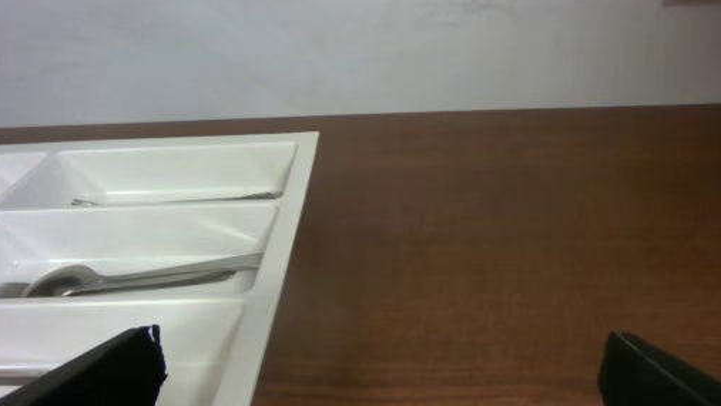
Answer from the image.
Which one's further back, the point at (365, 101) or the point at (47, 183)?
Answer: The point at (365, 101).
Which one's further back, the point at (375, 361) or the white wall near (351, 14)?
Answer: The white wall near (351, 14).
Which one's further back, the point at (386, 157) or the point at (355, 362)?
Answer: The point at (386, 157).
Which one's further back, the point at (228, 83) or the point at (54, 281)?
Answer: The point at (228, 83).
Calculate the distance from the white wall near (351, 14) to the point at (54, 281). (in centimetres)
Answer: Around 41 cm.
